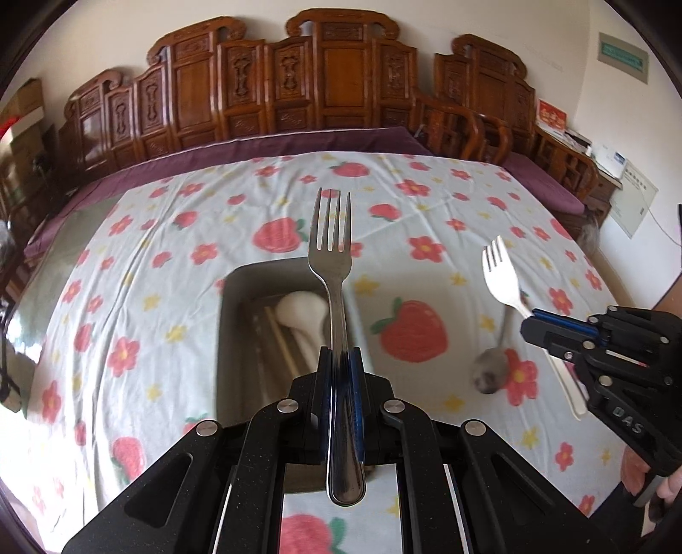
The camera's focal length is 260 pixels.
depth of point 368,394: 89 mm
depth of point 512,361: 244 mm
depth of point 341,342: 123 mm
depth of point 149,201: 442 mm
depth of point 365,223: 384 mm
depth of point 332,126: 1023 mm
